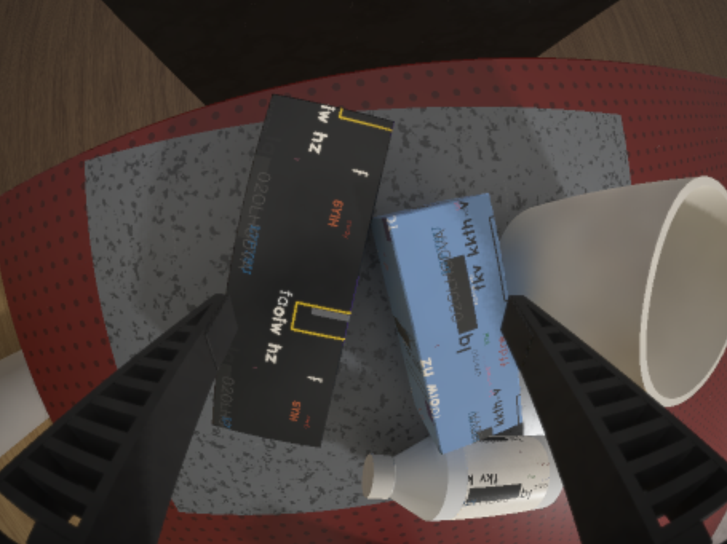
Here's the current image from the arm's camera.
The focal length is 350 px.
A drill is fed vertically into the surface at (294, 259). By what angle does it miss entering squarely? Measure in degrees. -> 0°
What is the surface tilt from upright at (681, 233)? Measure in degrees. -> 3°
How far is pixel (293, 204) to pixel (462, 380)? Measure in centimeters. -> 11.6 cm
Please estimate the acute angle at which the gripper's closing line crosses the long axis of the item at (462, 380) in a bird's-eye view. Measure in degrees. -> 76°
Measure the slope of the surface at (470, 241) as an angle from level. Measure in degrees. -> 0°
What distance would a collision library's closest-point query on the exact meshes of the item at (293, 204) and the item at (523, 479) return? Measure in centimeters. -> 3.8 cm
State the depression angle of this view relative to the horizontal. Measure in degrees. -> 79°
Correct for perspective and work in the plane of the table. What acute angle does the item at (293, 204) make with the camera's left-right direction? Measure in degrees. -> 77°
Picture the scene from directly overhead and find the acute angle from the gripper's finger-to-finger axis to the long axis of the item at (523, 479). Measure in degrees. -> 13°
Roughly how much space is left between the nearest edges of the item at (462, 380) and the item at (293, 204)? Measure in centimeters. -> 0.4 cm
